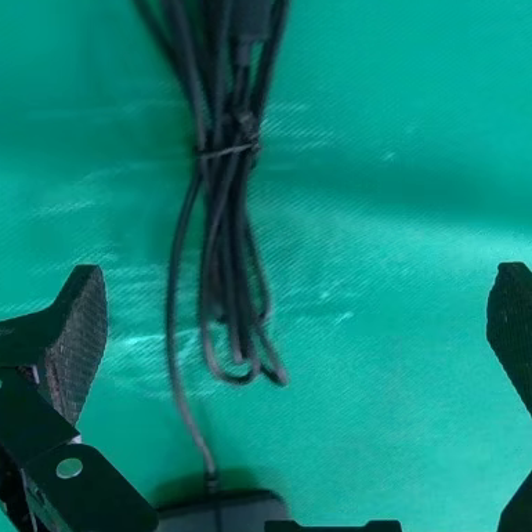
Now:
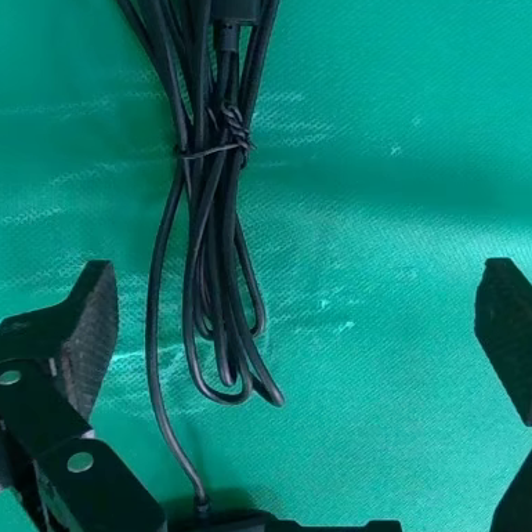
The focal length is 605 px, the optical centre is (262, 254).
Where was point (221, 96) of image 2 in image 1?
[236, 103]
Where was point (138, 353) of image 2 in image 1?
[156, 336]
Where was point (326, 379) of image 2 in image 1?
[327, 366]
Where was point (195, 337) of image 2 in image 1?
[208, 323]
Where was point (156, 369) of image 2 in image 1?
[174, 351]
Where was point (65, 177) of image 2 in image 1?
[96, 174]
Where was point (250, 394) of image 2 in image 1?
[258, 377]
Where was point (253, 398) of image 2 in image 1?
[261, 381]
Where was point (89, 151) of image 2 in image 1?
[117, 151]
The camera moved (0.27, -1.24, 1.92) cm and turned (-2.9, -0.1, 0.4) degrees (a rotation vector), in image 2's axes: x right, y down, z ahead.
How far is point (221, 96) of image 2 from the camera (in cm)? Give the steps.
Match in image 1: (236, 103)
Lens distortion: small
Without the rotation = (236, 103) rotated by (2.9, 0.1, -0.4) degrees = (236, 70)
Parallax in y = 70 - 96 = -26 px
Pixels from centre = 70 - 254 = -184 px
Depth = (focal length × move down - pixels from centre × move ahead) / parallax = (605 × (-1.24) - (-184) × 1.92) / (-26) = (-750.2 - (-353.28)) / (-26) = -396.92 / (-26) = 15.3 cm
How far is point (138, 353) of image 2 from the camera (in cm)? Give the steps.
Match in image 1: (156, 336)
Lens distortion: small
Without the rotation = (156, 336) rotated by (2.9, 0.1, -0.4) degrees = (158, 306)
Parallax in y = 306 - 353 = -47 px
Pixels from centre = 306 - 254 = 52 px
Depth = (focal length × move down - pixels from centre × move ahead) / parallax = (605 × (-1.24) - 52 × 1.92) / (-47) = (-750.2 - 99.84) / (-47) = -850.04 / (-47) = 18.1 cm
